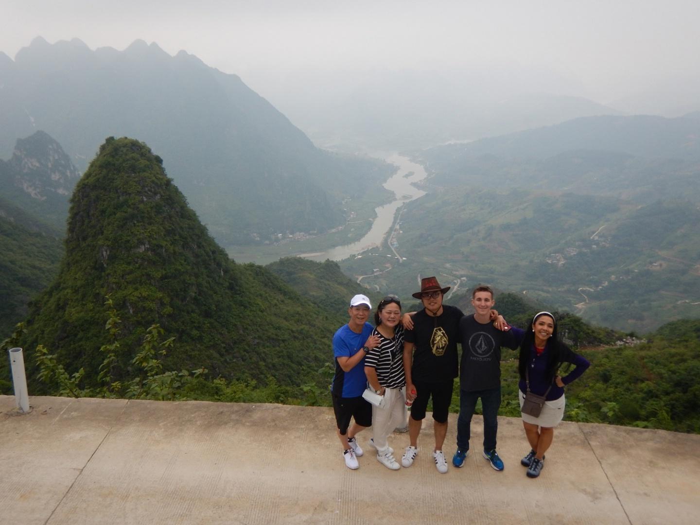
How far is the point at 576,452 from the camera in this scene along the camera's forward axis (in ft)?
15.2

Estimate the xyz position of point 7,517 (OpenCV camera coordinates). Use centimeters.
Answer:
(-305, 227, 388)

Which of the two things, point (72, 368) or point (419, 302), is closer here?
point (72, 368)

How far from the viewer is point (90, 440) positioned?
16.0 feet

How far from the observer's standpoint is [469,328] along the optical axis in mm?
4148

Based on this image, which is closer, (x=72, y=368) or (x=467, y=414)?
(x=467, y=414)

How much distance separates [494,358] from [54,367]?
6.50 m

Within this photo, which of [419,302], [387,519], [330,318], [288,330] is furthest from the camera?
[419,302]

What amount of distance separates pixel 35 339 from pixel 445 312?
23203mm

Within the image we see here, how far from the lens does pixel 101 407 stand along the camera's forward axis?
549 cm

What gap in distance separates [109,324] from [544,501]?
731 centimetres

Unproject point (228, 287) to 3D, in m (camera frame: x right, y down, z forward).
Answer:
(-7.83, 1.58, 28.03)

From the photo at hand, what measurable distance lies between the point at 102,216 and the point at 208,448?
2377 centimetres

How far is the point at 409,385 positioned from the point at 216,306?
22578mm

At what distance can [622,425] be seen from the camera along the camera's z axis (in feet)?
19.1

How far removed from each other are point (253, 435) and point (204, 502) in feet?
3.21

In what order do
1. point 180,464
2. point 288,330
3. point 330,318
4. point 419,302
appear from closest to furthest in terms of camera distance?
point 180,464, point 288,330, point 330,318, point 419,302

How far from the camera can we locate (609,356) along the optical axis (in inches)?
629

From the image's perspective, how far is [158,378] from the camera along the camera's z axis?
6.64 m

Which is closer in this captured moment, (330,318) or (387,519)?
(387,519)

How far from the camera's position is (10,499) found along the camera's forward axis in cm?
407

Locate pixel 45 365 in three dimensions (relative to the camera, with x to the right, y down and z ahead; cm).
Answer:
(-464, 157, 664)

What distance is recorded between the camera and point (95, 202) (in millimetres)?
25156
